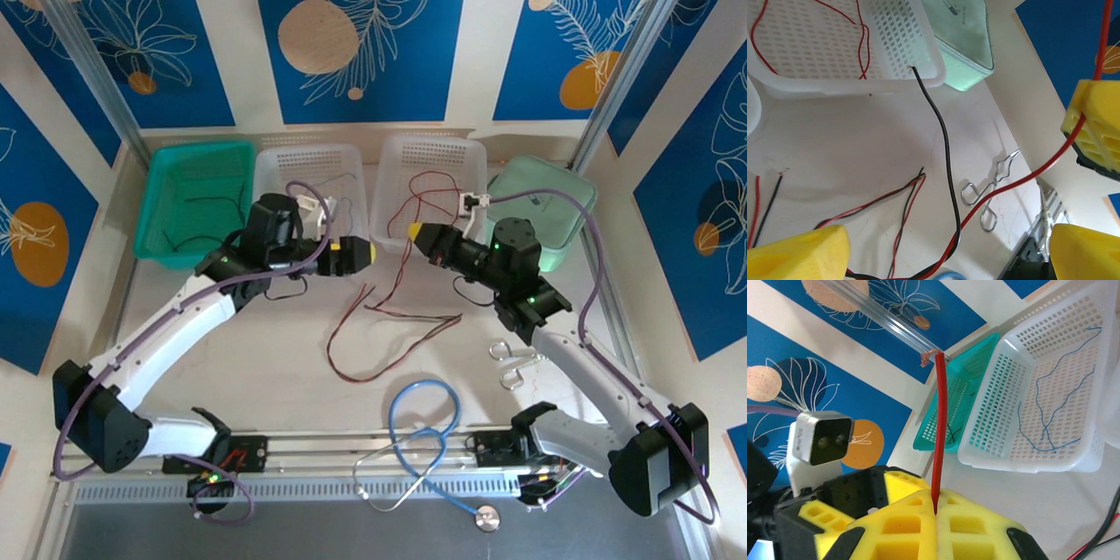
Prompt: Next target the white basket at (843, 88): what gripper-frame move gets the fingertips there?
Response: 11.4 cm to the left, then 0.9 cm up, then 20.0 cm forward

